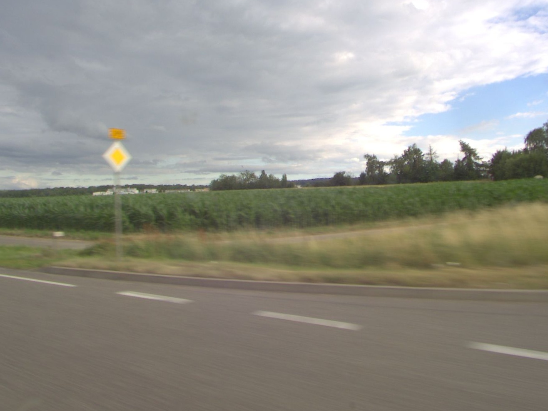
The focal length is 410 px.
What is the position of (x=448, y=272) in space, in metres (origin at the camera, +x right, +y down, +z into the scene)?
(3.47, 1.27, 8.05)

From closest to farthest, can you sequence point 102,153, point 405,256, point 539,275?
point 539,275
point 405,256
point 102,153

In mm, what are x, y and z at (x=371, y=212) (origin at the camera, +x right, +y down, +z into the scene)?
(5866, 427, 24308)

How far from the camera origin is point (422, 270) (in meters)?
8.93

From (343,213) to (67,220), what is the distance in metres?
16.6

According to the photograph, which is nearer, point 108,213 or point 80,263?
point 80,263

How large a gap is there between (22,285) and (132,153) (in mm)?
3925

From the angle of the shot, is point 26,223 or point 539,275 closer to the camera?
point 539,275

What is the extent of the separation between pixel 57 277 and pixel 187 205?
14285 millimetres

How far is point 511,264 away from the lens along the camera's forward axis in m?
8.70

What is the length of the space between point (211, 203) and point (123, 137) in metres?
13.9

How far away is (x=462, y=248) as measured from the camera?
8795 mm

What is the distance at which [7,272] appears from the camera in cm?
995

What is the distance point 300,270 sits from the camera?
8.65 m

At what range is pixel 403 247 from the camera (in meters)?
9.71

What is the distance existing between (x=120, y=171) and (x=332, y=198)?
17.1m

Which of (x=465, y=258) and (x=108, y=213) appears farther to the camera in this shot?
(x=108, y=213)

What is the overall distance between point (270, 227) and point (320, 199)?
4689 millimetres

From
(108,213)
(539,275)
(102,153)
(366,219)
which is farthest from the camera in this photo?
(366,219)

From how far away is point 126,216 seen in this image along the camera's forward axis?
2270cm

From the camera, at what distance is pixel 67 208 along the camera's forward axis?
2505 cm

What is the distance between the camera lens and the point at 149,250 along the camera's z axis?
44.7 ft

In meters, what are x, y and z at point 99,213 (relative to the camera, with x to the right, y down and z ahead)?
(-9.99, 0.46, 23.75)
